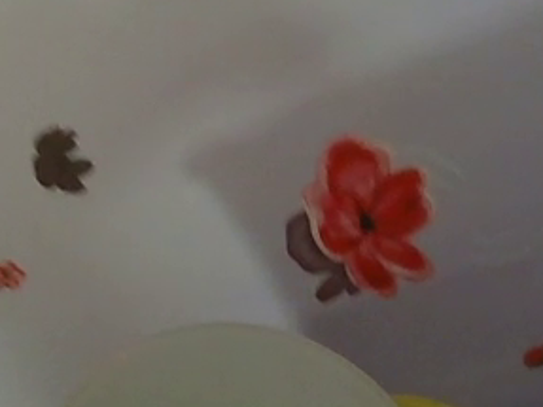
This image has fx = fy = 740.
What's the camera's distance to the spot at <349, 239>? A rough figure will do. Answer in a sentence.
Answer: The spot at <349, 239> appears at a camera distance of 44 cm.
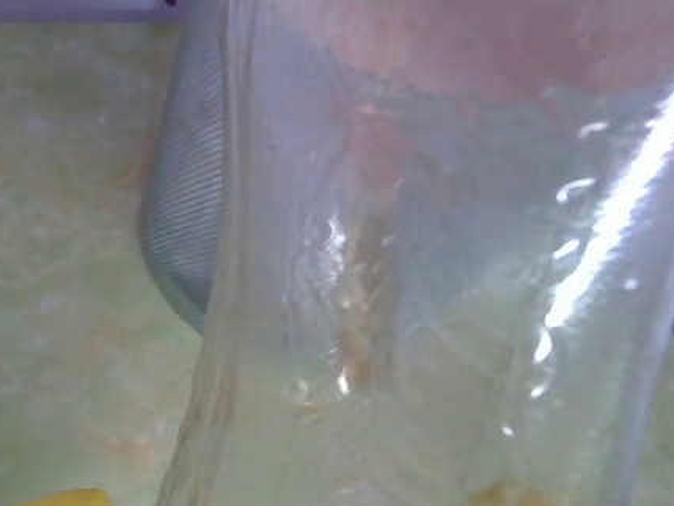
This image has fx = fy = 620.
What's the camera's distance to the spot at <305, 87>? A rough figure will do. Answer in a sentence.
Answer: The spot at <305, 87> appears at a camera distance of 18 cm.
